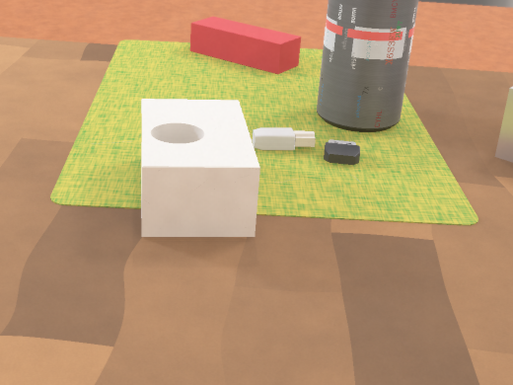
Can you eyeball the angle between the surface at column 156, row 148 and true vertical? 90°.
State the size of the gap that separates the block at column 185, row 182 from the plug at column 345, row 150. 6.3 centimetres.
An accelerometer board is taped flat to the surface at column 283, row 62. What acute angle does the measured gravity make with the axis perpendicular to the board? 90°.
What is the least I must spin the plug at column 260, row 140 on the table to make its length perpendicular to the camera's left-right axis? 80°.
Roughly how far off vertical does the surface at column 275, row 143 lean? 0°.
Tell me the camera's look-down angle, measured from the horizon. 27°.
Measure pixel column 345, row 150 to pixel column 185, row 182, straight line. 15.9 centimetres.
